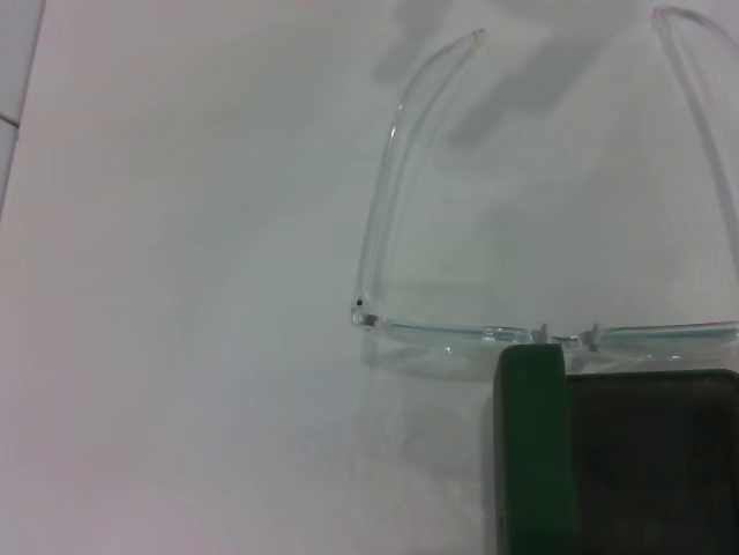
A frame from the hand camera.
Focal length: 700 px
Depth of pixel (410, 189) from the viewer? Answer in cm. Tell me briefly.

It's about 30.6 cm away.

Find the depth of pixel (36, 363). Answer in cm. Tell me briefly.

The camera is 36.6 cm from pixel (36, 363).

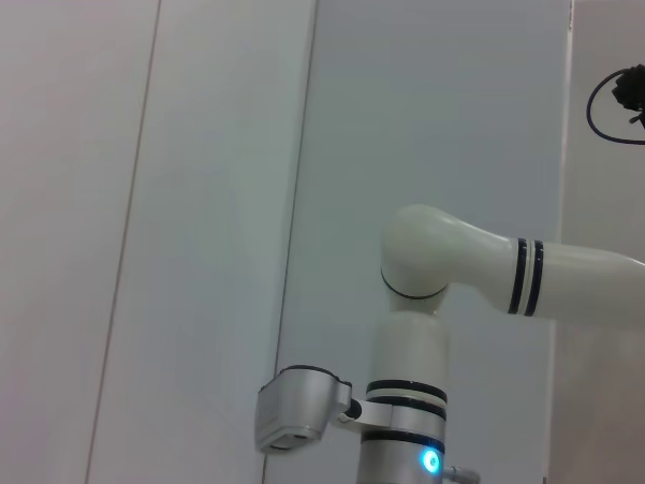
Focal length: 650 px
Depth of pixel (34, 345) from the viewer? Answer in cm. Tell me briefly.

It's about 55.3 cm away.

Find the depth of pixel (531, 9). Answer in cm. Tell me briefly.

The camera is 95.2 cm from pixel (531, 9).

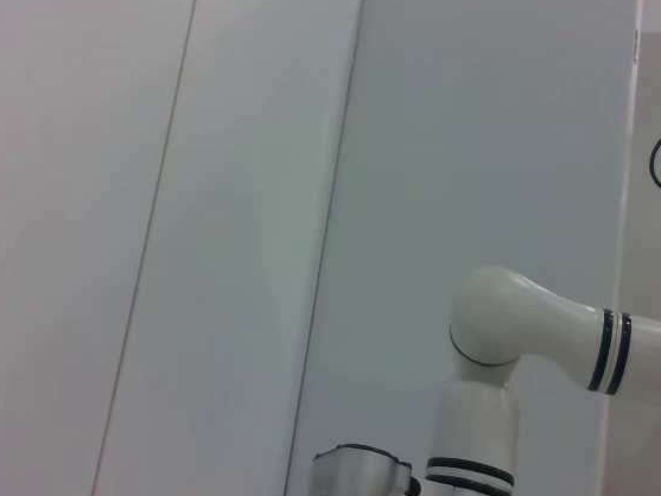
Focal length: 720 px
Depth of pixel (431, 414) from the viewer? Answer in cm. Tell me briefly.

It's about 93.9 cm away.

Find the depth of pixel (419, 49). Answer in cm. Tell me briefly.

The camera is 105.5 cm from pixel (419, 49).

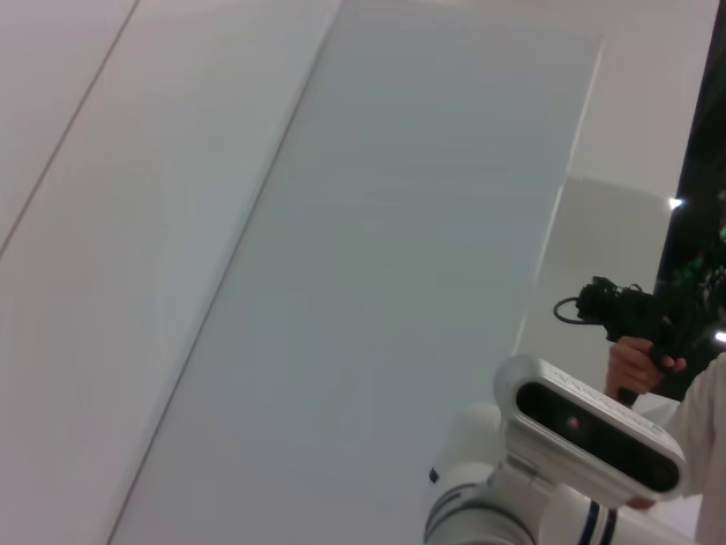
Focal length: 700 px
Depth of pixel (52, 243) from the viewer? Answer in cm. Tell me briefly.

It's about 58.8 cm away.

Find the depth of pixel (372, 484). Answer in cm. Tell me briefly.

The camera is 83.6 cm from pixel (372, 484).

